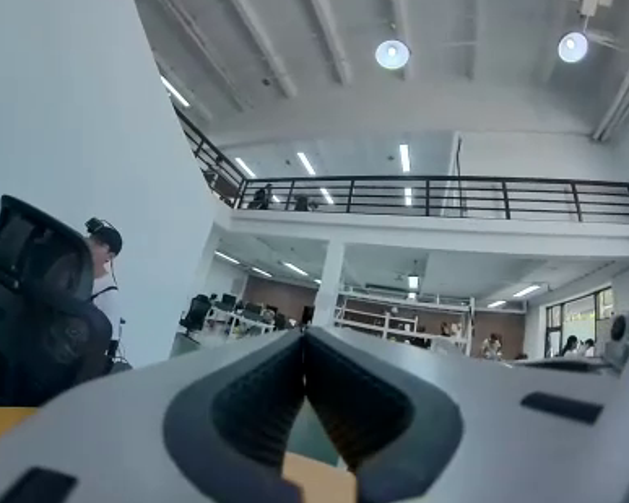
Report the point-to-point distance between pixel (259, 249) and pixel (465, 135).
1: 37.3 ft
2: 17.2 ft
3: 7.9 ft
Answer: 2
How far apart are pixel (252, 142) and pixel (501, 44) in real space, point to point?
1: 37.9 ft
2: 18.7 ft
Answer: 2
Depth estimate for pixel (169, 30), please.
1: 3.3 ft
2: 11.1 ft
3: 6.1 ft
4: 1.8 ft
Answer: 2
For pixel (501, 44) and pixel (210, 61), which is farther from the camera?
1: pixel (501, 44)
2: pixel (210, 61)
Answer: 2
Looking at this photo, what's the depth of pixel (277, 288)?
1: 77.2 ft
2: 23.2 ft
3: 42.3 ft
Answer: 2
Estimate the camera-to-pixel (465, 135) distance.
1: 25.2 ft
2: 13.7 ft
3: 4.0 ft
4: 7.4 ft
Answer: 2
